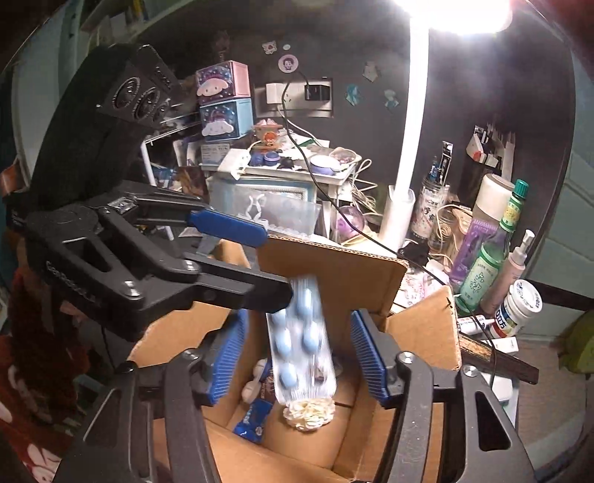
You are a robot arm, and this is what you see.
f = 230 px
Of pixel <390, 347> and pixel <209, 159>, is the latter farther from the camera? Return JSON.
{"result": true}
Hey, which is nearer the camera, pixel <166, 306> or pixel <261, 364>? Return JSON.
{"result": "pixel <166, 306>"}
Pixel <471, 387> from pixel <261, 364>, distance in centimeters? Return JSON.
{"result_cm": 24}
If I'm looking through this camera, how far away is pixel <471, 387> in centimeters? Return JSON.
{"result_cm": 5}
